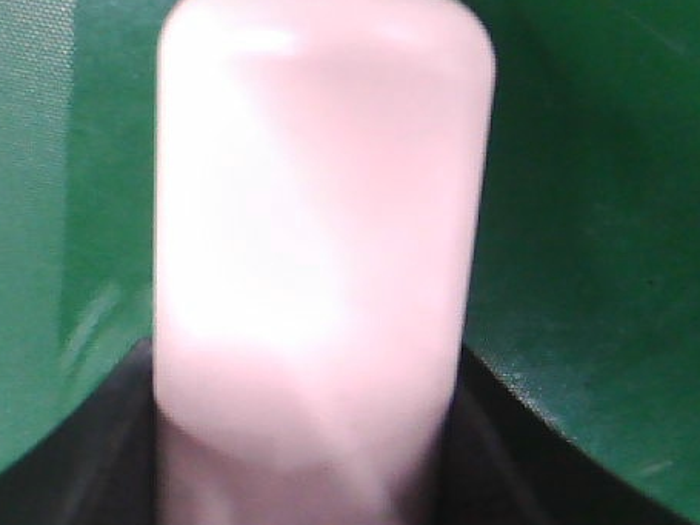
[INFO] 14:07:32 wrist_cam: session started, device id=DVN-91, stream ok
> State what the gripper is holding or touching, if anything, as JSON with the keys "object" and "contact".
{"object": "smooth pale pink object with rounded corners", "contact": "appears to be between the blurry dark shapes at the bottom, but a grip can't be confirmed"}
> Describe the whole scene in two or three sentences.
A pale pink, smooth object with rounded corners fills the middle of the view, very close to the camera and partly overexposed. Behind it is a green surface, with a lighter grey-green strip along the left side. Blurry dark shapes show at the bottom on both sides of the pink object.
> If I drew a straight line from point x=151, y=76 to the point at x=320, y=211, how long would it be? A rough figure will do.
10cm
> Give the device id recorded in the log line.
DVN-91
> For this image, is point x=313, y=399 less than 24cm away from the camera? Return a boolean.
true
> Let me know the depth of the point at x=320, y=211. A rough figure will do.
10cm
